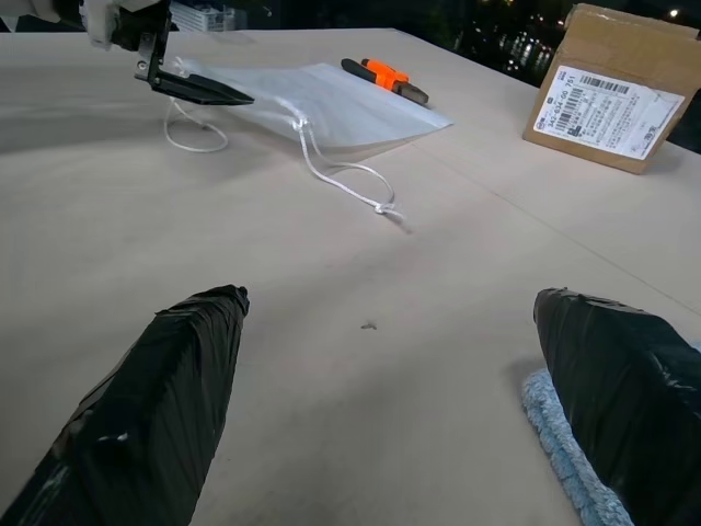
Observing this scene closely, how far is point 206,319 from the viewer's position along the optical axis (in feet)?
0.259

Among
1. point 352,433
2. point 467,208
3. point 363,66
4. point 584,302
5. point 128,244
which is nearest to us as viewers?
point 584,302

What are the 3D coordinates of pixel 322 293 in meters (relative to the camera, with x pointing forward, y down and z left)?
(0.247, 0.018, 0.013)

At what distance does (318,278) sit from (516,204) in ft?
0.677

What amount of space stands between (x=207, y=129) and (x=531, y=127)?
1.134 ft

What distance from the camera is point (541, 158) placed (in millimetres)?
457

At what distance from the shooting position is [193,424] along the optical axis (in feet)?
0.229

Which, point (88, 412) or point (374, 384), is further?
point (374, 384)

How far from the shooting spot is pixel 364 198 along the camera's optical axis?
1.081ft

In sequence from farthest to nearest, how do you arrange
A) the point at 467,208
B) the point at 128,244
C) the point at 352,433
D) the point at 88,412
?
1. the point at 467,208
2. the point at 128,244
3. the point at 352,433
4. the point at 88,412

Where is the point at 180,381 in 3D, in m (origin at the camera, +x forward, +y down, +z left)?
(0.065, 0.018, 0.025)

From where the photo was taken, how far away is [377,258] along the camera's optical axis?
0.917ft

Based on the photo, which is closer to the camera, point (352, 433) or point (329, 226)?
point (352, 433)

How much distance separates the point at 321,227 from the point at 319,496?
0.582 feet

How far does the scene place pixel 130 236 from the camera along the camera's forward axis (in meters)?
0.260

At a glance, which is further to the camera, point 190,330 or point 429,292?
point 429,292

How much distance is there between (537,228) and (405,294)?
150 millimetres

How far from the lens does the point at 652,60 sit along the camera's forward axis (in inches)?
15.94

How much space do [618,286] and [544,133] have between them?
240 millimetres

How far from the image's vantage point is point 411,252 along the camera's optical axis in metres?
0.290

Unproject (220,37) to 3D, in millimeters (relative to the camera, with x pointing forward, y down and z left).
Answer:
(615, -322, 180)

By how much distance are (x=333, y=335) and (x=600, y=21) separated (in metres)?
0.410

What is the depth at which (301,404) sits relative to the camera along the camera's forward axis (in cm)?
19.0
